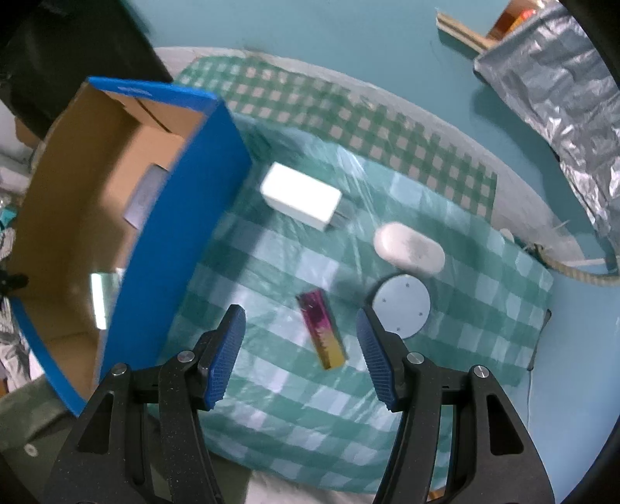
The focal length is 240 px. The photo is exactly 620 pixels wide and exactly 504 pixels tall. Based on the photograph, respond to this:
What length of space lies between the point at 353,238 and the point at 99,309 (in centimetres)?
28.2

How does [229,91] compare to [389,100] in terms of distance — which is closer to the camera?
[389,100]

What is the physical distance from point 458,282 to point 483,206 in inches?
20.67

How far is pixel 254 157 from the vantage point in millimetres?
236

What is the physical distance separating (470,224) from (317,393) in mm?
249

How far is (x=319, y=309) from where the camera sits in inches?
8.33

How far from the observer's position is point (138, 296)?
142 mm

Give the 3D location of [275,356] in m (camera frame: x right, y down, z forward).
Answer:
(-0.025, 0.104, 0.219)

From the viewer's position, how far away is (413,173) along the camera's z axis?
582 mm

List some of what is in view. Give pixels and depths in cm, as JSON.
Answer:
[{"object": "checked tablecloth", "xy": [271, 380], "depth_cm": 21.6}]

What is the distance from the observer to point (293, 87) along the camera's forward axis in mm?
593

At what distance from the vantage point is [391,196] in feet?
0.753

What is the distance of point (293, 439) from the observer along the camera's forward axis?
0.207 metres

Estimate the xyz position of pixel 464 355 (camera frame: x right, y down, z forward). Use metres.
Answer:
(0.191, 0.122, 0.210)

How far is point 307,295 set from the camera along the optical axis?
213mm

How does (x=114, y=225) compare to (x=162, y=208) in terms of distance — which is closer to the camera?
(x=162, y=208)

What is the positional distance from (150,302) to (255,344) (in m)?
0.108

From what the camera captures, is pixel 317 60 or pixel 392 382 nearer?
pixel 392 382
